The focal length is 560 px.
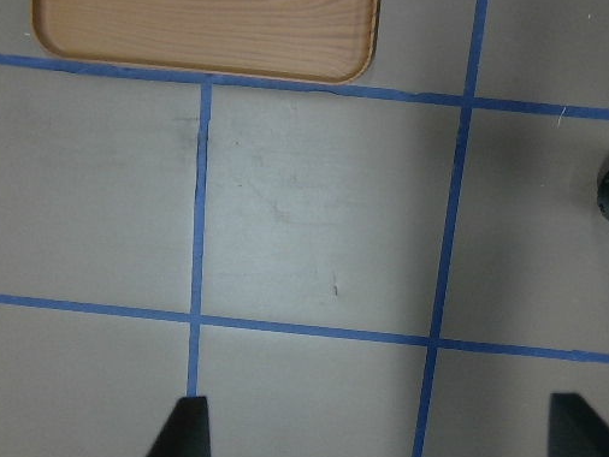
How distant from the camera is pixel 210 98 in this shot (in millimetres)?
517

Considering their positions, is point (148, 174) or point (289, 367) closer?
point (148, 174)

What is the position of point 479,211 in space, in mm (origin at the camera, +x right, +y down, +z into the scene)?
(166, -17, 521)

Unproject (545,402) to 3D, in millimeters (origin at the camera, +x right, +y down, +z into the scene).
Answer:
(246, 177, 563)

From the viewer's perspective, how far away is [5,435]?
24.48 inches

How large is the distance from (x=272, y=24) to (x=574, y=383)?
45.8 cm

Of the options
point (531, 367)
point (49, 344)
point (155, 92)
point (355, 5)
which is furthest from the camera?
point (49, 344)

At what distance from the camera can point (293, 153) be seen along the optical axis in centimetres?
52.3

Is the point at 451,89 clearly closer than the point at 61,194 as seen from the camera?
Yes

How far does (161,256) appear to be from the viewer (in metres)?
0.558

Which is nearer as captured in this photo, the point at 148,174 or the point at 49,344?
the point at 148,174

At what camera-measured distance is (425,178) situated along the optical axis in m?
0.518

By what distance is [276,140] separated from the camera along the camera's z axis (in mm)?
521

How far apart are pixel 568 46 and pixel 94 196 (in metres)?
0.463

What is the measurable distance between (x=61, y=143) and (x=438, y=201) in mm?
362

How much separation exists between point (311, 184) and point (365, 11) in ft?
0.539

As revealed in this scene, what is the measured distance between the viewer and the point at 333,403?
1.909ft

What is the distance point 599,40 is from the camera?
475 millimetres

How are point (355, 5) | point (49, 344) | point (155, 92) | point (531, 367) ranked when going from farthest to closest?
point (49, 344) > point (531, 367) > point (155, 92) > point (355, 5)

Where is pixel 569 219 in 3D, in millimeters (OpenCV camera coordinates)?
(252, -8, 516)

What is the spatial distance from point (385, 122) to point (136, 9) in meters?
0.247

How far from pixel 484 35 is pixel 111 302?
441 millimetres

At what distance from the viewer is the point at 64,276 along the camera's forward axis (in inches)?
22.51
